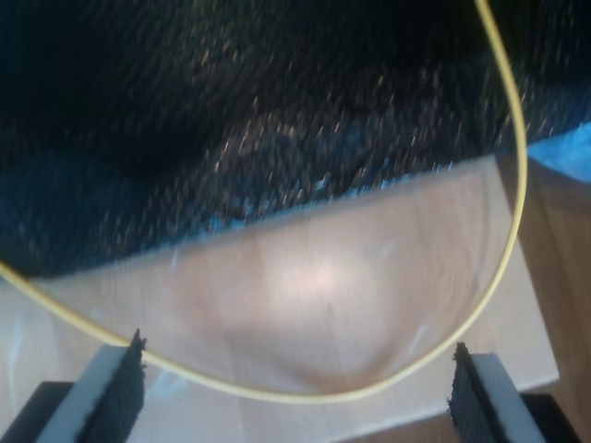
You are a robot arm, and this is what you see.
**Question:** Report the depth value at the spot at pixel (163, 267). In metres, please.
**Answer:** 0.450m.

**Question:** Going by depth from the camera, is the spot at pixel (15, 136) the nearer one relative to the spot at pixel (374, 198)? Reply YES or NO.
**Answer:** YES.

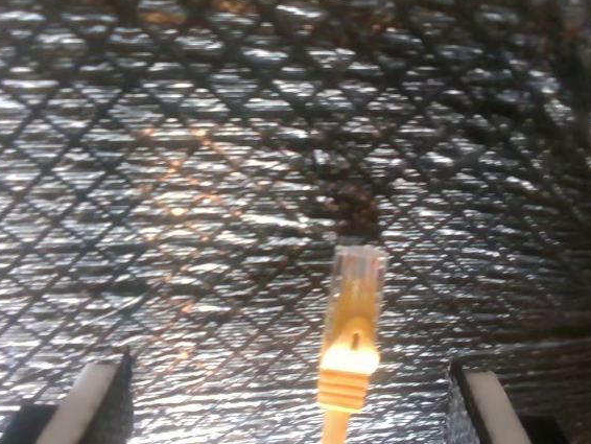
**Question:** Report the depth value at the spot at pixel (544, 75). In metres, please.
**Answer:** 0.129m.

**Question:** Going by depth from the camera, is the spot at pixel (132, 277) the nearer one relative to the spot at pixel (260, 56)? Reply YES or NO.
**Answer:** NO.

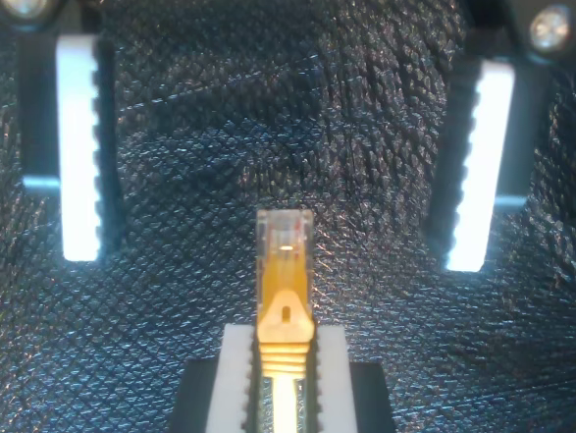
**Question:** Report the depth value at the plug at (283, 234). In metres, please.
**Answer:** 0.130m.

